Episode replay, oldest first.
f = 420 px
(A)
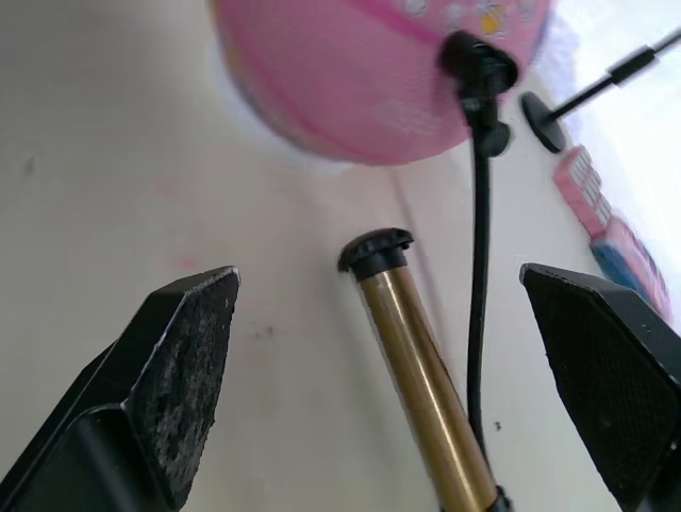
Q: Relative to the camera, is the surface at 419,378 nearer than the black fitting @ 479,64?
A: No.
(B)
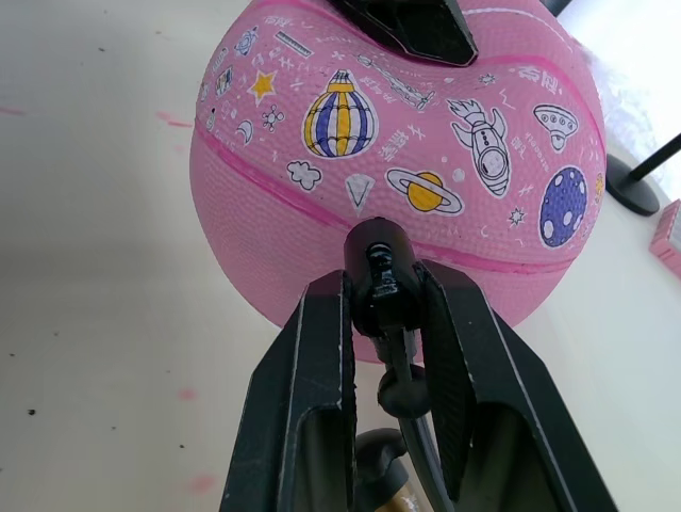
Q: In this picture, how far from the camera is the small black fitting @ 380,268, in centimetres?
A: 9.1 cm.
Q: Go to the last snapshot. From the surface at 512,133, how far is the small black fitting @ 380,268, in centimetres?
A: 6.3 cm.
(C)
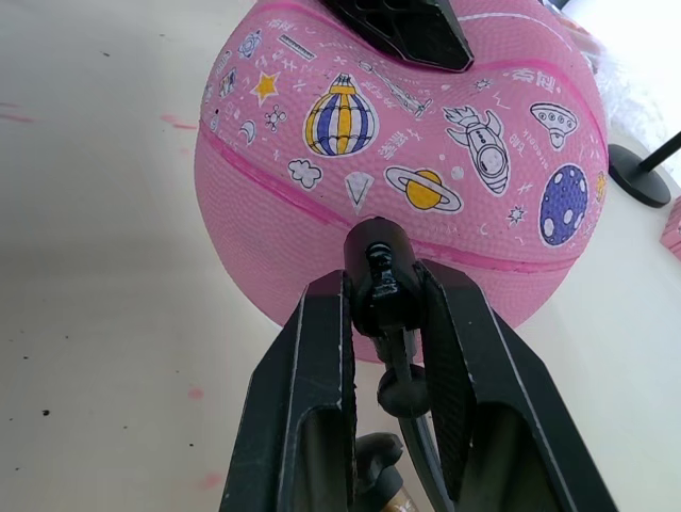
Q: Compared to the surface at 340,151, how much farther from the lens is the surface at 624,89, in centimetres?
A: 43.0 cm.
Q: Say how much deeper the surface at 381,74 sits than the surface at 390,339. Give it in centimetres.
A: 3.6 cm.
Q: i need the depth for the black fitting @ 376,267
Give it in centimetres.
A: 9.3 cm.
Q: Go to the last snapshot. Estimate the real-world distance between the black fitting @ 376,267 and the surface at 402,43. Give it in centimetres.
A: 8.5 cm.
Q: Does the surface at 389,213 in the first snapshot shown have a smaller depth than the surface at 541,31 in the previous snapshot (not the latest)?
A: No.
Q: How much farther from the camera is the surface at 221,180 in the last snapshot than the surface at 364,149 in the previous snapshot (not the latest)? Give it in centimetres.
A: 2.6 cm.
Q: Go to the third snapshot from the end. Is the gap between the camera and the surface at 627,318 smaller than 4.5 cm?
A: No.
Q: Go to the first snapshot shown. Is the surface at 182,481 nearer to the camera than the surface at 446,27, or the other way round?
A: The surface at 182,481.
